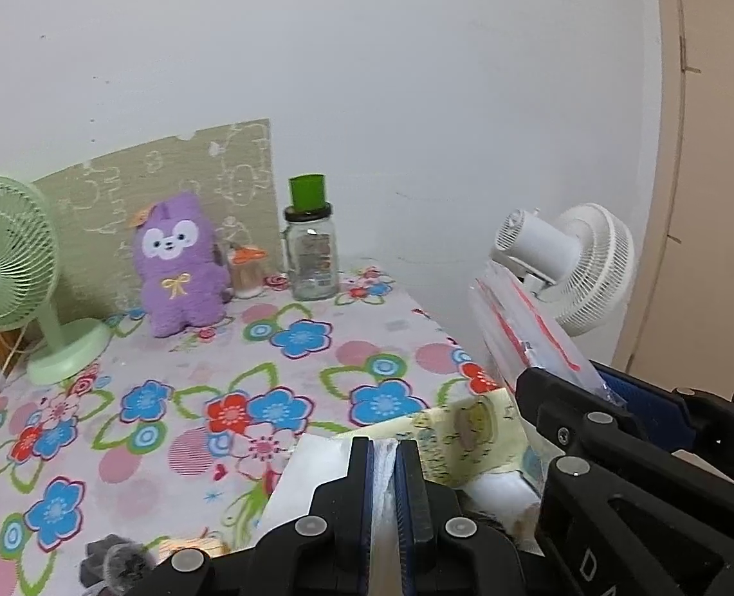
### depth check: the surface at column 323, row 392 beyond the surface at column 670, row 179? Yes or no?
No

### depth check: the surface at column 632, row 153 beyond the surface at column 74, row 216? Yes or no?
Yes

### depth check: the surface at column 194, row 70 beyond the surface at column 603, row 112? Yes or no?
No

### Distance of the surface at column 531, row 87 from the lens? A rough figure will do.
73 centimetres

